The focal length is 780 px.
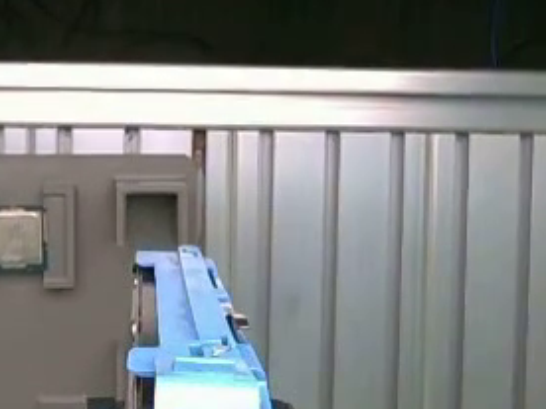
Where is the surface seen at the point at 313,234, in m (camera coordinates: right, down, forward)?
(0.023, 0.017, 0.482)

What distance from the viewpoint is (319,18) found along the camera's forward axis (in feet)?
4.314

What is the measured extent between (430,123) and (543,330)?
0.147 metres

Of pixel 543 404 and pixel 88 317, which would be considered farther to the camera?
pixel 543 404

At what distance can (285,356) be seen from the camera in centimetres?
48.8

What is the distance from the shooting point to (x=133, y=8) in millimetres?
1247

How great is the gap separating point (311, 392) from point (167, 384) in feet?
1.206

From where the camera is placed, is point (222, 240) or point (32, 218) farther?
point (222, 240)

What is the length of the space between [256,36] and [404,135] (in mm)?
851

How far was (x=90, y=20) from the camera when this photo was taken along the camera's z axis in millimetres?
1234

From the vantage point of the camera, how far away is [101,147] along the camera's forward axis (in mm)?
449

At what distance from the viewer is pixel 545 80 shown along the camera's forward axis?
49.4 cm

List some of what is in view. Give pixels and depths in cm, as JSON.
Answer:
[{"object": "grey tray", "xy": [18, 366], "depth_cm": 44.8}]

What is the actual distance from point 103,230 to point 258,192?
0.309 ft

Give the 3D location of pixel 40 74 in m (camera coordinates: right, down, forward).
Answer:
(-0.135, -0.076, 0.438)

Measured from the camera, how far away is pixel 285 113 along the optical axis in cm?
47.0

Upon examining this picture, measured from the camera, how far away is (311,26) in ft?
4.310

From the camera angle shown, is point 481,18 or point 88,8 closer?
point 88,8
